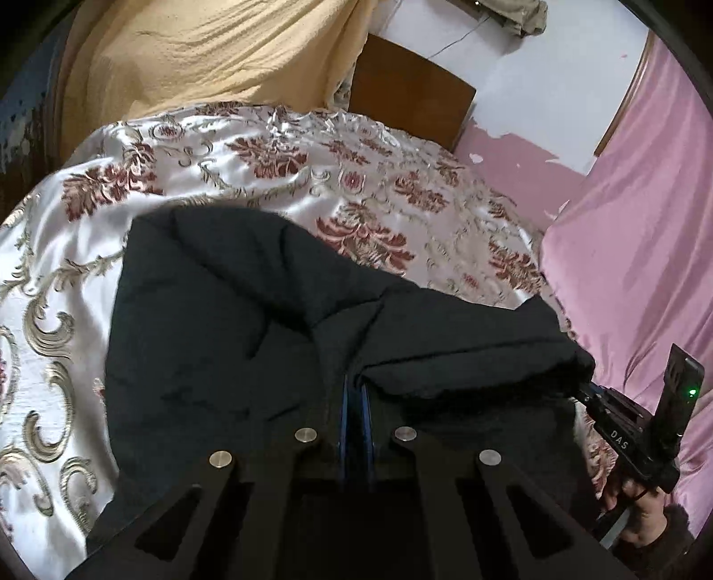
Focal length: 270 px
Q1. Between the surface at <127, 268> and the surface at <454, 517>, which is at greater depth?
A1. The surface at <127, 268>

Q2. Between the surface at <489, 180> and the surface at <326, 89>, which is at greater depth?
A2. The surface at <489, 180>

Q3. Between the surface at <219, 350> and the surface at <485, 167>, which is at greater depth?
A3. The surface at <485, 167>

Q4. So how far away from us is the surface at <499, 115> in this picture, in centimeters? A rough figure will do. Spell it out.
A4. One hundred five centimetres

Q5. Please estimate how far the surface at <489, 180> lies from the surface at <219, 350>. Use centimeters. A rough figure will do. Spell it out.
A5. One hundred forty-six centimetres

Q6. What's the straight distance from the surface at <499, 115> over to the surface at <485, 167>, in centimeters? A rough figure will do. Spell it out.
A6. Thirty-four centimetres

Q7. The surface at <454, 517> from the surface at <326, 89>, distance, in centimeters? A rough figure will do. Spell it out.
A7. One hundred forty-two centimetres

